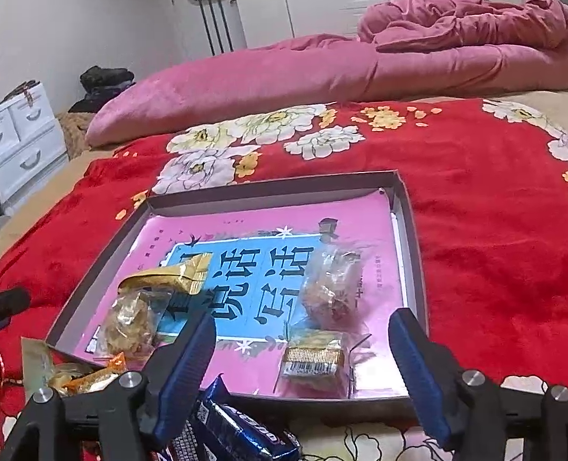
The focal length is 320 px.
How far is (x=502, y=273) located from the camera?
7.98 inches

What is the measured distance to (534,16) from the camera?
50.2cm

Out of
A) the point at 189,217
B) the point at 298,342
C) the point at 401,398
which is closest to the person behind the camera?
the point at 401,398

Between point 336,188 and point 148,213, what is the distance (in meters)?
0.23

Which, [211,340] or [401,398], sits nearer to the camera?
[211,340]

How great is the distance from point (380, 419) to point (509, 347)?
0.322 ft

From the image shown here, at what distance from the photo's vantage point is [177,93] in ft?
2.21

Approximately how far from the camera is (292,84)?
613 mm

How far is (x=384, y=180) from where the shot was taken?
0.31 m

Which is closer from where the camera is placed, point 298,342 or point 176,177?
point 298,342

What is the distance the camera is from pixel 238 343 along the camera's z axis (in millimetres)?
224

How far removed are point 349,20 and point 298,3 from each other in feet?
1.40

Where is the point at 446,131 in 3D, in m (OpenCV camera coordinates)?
(0.218, -0.134, 0.384)

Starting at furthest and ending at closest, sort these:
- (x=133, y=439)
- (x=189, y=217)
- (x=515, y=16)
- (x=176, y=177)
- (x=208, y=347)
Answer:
1. (x=515, y=16)
2. (x=176, y=177)
3. (x=189, y=217)
4. (x=208, y=347)
5. (x=133, y=439)

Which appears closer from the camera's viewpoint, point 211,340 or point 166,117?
point 211,340

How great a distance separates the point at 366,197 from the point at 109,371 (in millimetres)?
271

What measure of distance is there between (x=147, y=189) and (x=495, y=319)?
45.9 cm

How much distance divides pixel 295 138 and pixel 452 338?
1.224 feet

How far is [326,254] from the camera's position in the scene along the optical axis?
219 mm

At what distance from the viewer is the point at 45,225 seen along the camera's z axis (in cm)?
46.6

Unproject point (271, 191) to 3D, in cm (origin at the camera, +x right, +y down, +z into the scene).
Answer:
(-1.3, -4.2, 34.7)

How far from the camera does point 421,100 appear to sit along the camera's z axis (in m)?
0.57

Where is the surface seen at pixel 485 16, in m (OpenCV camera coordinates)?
(0.511, -0.559, 0.576)
